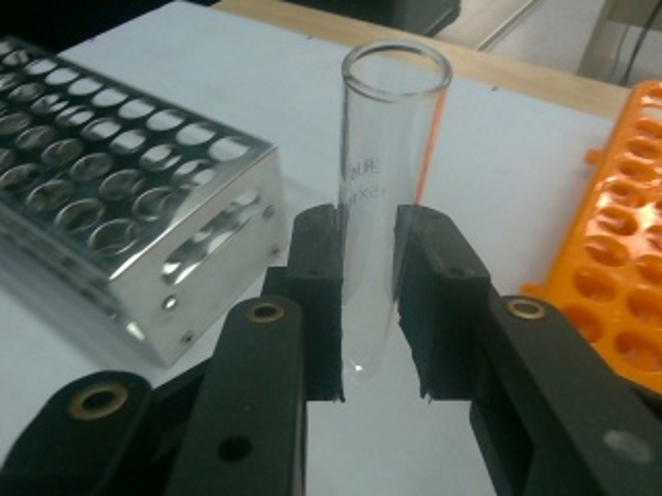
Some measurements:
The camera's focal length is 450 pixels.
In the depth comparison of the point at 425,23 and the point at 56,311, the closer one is the point at 56,311.
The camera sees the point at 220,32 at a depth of 48 cm.
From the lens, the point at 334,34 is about 50 cm away.
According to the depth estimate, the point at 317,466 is 19 cm from the camera.
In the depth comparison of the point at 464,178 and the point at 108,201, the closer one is the point at 108,201.
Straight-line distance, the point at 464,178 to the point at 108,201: 22 cm.
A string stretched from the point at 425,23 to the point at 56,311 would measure 179 cm.
